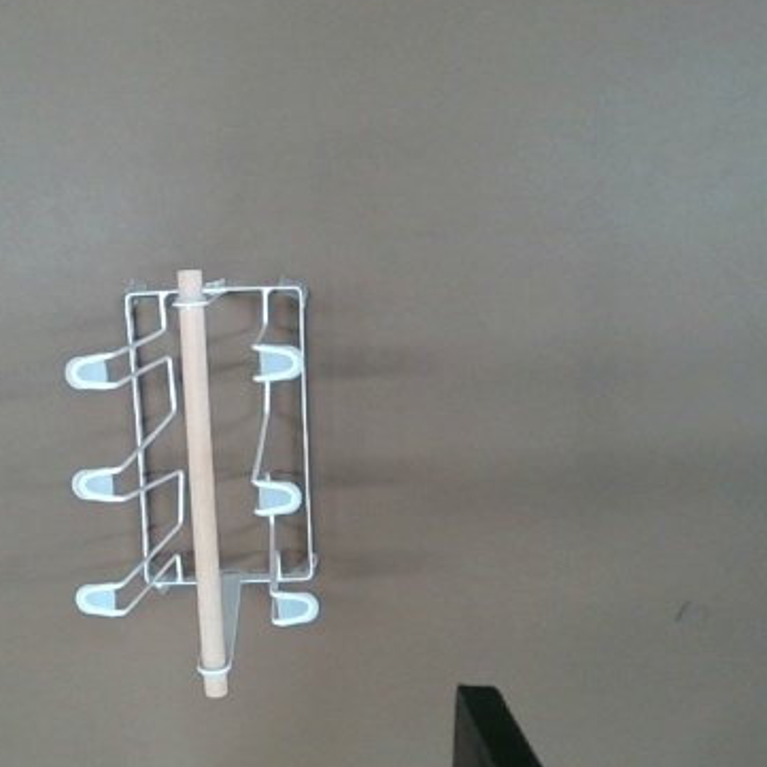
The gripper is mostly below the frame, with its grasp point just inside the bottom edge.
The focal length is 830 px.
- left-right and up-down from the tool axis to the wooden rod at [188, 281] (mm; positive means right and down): -31, -114
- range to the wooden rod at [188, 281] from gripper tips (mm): 313
